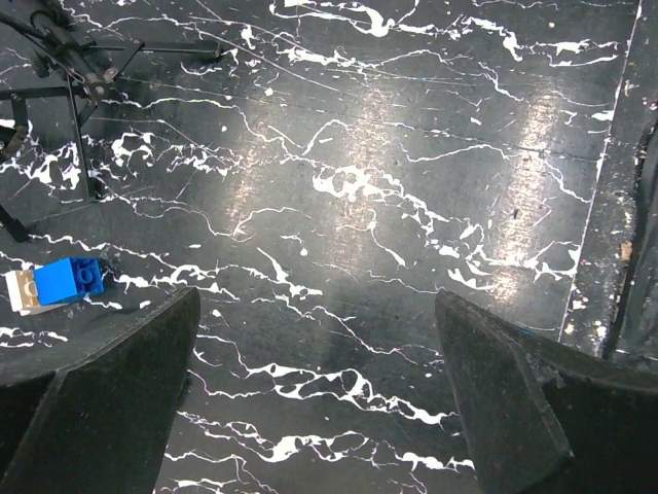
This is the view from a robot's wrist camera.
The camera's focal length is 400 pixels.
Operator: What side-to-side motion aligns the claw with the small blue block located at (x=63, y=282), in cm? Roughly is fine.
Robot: 21 cm left.
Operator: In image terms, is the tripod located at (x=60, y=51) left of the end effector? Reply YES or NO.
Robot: YES.
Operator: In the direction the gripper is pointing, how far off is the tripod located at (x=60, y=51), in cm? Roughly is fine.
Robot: 27 cm.
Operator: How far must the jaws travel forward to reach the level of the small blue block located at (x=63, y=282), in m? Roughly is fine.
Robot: 0.11 m.
